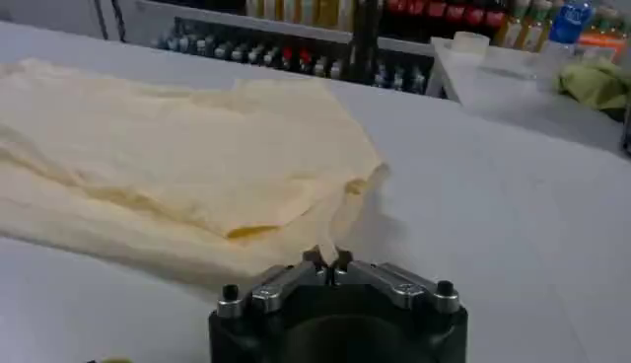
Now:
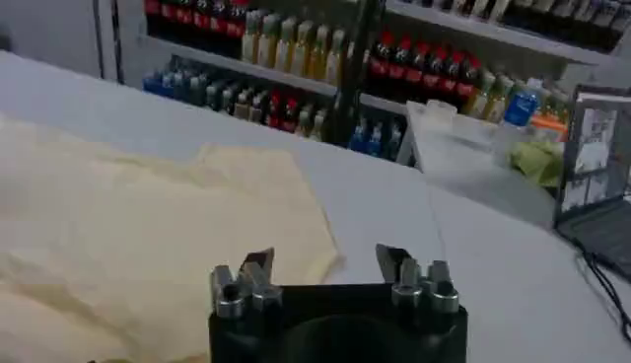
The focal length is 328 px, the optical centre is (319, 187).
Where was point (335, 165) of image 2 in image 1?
[363, 102]
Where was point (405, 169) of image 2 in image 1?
[440, 101]
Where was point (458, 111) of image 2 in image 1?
[491, 42]
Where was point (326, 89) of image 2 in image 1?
[340, 36]
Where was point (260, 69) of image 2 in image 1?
[268, 22]
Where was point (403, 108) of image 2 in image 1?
[427, 47]
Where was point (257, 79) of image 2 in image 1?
[266, 34]
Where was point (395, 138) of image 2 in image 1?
[420, 81]
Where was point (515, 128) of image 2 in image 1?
[561, 48]
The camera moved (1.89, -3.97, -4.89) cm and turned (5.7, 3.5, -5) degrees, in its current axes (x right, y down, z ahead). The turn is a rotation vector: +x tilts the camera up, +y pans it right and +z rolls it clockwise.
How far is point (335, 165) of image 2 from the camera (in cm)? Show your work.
In image 1: (363, 102)
Lens distortion: small
With the camera's turn undone = (363, 102) rotated by (-5.7, -3.5, 5) degrees = (348, 140)
Parallax in y = 140 - 165 = -25 px
Pixels from centre = 140 - 187 = -47 px
Depth = (focal length * move down - pixels from centre * move ahead) / parallax = (328 * (-3.97) - (-47) * (-4.89)) / (-25) = (-1302.16 - 229.83) / (-25) = -1531.99 / (-25) = 61.3 cm
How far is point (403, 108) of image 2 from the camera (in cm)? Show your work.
In image 1: (427, 47)
Lens distortion: small
With the camera's turn undone = (427, 47) rotated by (-5.7, -3.5, 5) degrees = (412, 95)
Parallax in y = 95 - 108 = -13 px
Pixels from centre = 95 - 187 = -92 px
Depth = (focal length * move down - pixels from centre * move ahead) / parallax = (328 * (-3.97) - (-92) * (-4.89)) / (-13) = (-1302.16 - 449.88) / (-13) = -1752.04 / (-13) = 134.8 cm
